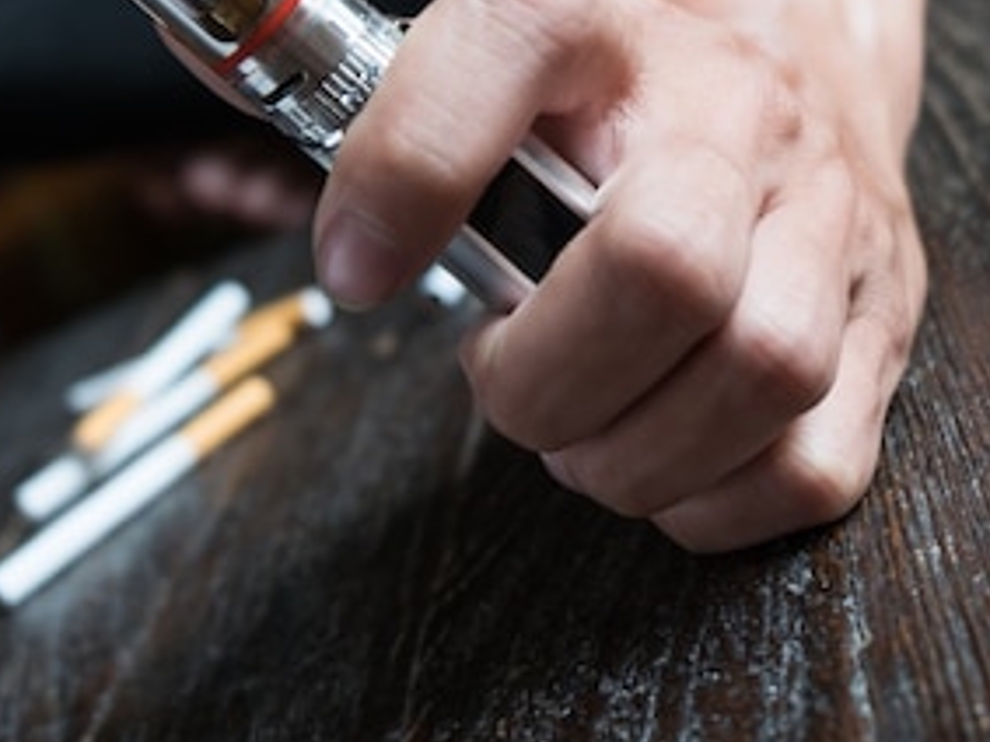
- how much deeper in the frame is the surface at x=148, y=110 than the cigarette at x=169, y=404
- ~0.195 meters
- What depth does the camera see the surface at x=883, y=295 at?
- ~0.468 meters
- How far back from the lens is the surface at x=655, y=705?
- ~0.430 meters
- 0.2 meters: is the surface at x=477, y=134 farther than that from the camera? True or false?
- true
